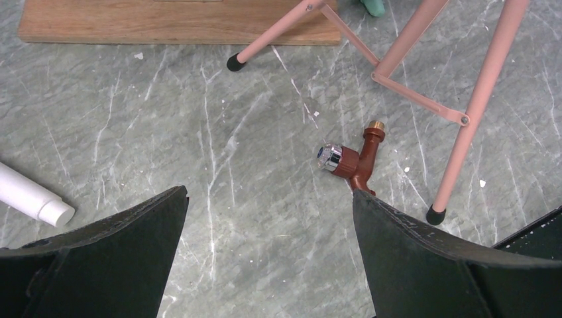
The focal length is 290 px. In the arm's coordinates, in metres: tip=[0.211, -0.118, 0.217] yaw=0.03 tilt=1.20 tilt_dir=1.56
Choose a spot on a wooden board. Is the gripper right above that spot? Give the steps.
Wooden board: at (59, 21)
Going straight down, the gripper lands at: (259, 228)
Error right in the picture ≈ -0.283 m
Error up in the picture ≈ 0.269 m
Picture right, in the arm's axes = (cos(yaw), sin(yaw)) = (cos(0.03), sin(0.03)) = (1.000, 0.030)
Picture up, in the arm's axes = (-sin(yaw), cos(yaw)) = (-0.030, 1.000)
Move = error right * picture right + error up * picture up = -0.283 * (1.000, 0.030) + 0.269 * (-0.030, 1.000) = (-0.291, 0.261) m
New position = tip + move = (0.211, -0.118) + (-0.291, 0.261) = (-0.080, 0.143) m
Length of the move = sqrt((-0.291)^2 + 0.261^2) = 0.391 m
Lined up (within 0.02 m)? 0.391 >= 0.02, so no
